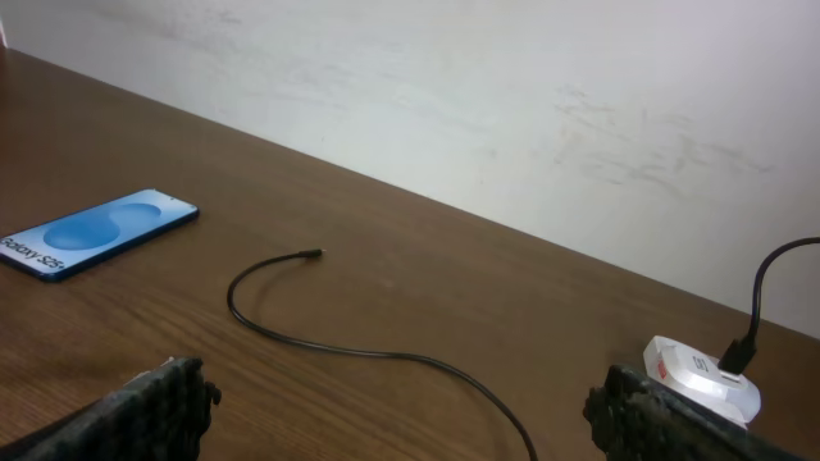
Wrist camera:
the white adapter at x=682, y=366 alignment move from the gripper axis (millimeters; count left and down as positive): -219, +165
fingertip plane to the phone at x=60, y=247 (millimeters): 241
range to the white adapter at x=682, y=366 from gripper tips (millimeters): 330
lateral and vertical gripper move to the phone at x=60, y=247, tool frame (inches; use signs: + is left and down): +11.8, +3.6
